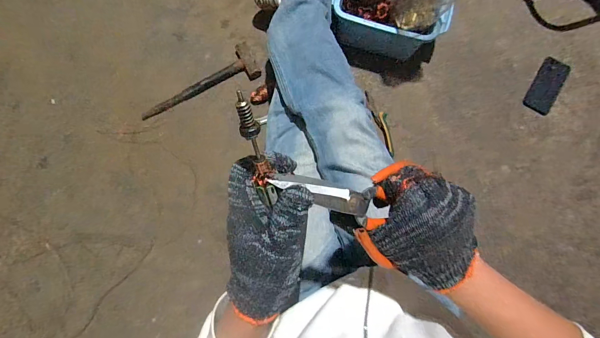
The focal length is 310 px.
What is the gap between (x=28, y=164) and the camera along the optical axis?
35.12 inches

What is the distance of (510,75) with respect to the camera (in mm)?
851

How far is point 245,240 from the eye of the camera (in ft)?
0.753

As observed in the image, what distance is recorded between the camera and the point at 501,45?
85.7 cm

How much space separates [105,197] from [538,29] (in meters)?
1.298

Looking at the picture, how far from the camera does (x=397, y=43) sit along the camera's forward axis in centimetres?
80.3

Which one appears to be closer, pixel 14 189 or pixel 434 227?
pixel 434 227

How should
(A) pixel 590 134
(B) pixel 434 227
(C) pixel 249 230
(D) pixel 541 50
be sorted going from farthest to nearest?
(D) pixel 541 50 > (A) pixel 590 134 > (B) pixel 434 227 > (C) pixel 249 230

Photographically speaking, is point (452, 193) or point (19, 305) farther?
point (19, 305)

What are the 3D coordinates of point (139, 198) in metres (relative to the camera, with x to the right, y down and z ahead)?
(-0.454, 0.084, 0.862)

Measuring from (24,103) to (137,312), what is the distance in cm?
70.0

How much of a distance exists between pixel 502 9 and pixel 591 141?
0.428 metres

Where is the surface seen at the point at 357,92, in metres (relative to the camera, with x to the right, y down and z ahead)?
(0.113, -0.151, 0.605)

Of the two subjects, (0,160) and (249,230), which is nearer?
(249,230)

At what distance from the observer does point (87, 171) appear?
0.891 meters

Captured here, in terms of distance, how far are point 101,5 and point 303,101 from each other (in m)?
0.760

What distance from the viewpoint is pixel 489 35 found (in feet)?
2.838

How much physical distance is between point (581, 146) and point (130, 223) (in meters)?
1.254

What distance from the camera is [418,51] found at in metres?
0.824

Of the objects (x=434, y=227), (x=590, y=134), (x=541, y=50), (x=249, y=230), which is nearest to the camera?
(x=249, y=230)

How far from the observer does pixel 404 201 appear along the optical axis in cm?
26.9

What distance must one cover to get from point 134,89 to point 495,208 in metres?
1.127

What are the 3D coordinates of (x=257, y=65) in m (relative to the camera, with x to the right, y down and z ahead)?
(-0.122, -0.296, 0.872)
